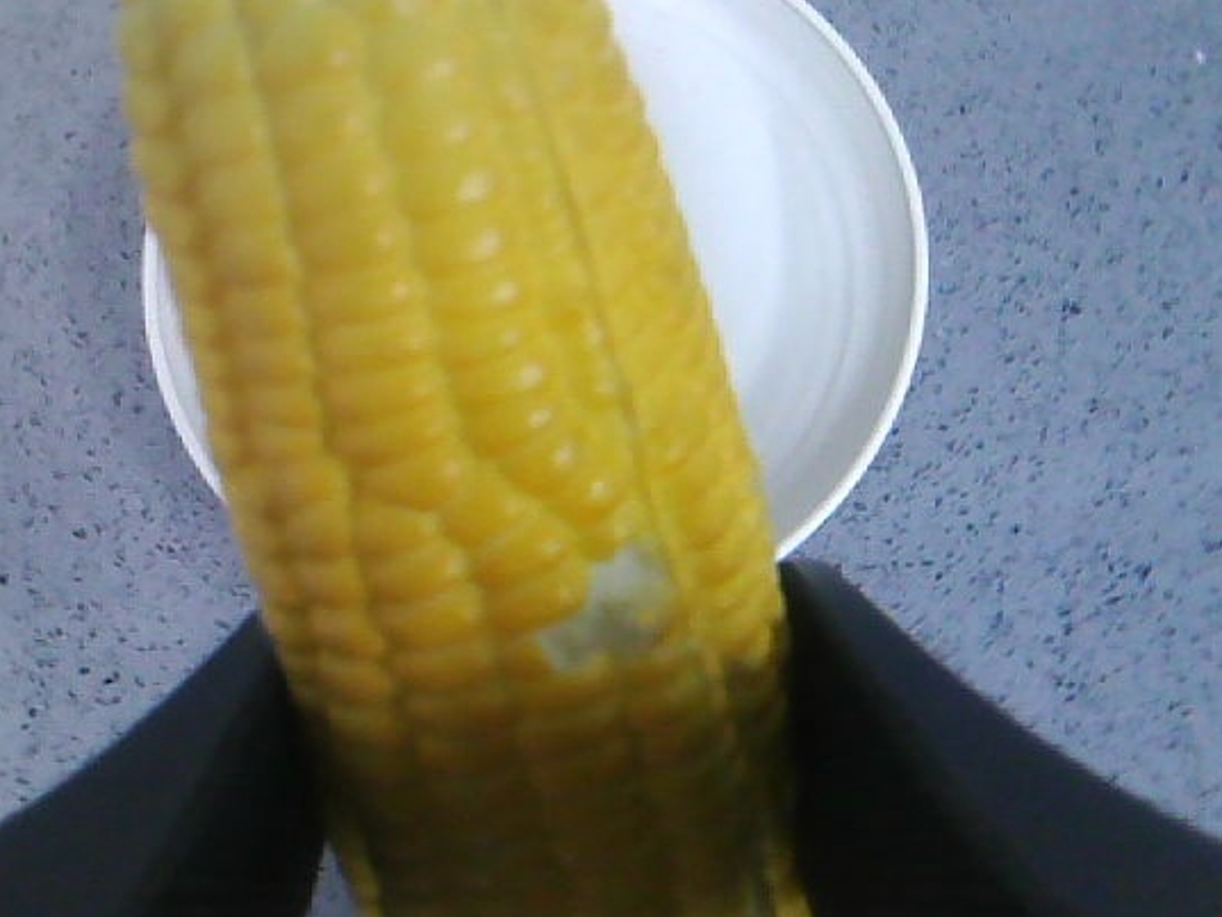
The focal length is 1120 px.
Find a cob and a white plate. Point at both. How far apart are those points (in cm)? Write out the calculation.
Cob: at (483, 456), depth: about 8.4 cm
White plate: at (783, 142), depth: about 30.2 cm
Gap across the image: about 9.5 cm
Depth gap = 30.2 - 8.4 = 21.8 cm
Total distance = sqrt(gap across the image^2 + depth gap^2) = sqrt(9.5^2 + 21.8^2) = 23.8 cm
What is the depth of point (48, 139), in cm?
32.5
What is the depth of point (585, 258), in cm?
8.7
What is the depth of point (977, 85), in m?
0.316
